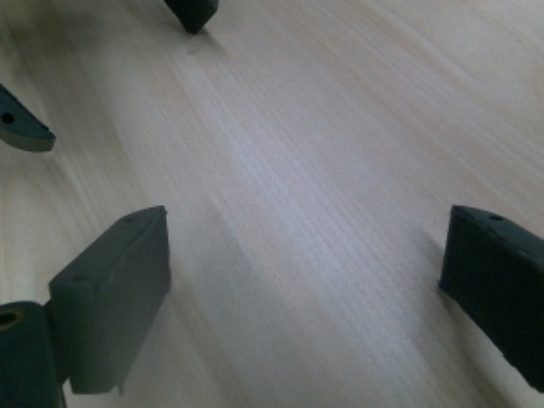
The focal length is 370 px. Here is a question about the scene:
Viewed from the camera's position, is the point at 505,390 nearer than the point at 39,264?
Yes

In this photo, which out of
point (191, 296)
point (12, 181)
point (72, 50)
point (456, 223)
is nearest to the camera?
point (456, 223)

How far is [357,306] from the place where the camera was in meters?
0.102

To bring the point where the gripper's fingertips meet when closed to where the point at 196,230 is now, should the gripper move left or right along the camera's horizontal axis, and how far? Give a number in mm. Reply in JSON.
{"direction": "left", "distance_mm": 33}

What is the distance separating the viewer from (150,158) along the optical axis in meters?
0.131

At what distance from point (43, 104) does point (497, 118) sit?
0.171 meters

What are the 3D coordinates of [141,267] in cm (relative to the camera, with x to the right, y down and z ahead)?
(-2.7, 1.3, 7.6)

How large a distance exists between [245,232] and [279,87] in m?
0.060

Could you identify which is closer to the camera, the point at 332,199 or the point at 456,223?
the point at 456,223

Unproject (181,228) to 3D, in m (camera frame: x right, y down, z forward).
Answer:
(-0.029, 0.008, 0.117)

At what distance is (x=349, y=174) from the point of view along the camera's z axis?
121 mm

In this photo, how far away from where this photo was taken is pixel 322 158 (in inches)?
4.91

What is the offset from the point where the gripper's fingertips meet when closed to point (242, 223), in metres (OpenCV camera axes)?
(-0.019, 0.000, 0.004)

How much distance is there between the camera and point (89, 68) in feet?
0.506

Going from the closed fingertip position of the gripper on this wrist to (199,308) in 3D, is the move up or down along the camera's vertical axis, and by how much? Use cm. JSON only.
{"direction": "down", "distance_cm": 2.3}

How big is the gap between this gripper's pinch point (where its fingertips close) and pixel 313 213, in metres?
0.006

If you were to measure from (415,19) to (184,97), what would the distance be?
0.101 metres

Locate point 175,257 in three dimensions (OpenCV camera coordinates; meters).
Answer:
(-0.029, 0.016, 0.113)

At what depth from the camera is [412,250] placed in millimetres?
108

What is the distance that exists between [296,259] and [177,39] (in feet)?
0.362

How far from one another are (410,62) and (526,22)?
52 mm

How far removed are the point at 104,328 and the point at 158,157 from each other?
8.0cm

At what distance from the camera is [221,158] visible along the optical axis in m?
0.128

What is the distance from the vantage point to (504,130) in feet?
0.408

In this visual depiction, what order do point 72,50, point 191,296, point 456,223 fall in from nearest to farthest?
point 456,223 → point 191,296 → point 72,50

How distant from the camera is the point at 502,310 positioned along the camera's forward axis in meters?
0.071
